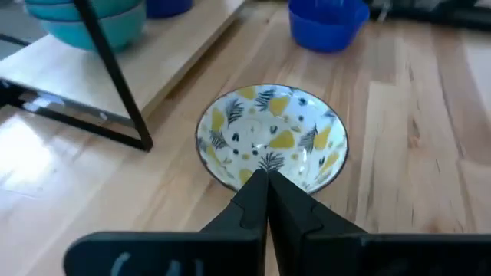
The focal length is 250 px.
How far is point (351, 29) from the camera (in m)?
0.344
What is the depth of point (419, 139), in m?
0.266
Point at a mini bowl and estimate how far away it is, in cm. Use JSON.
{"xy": [324, 27], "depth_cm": 34.0}
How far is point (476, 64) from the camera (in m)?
0.359
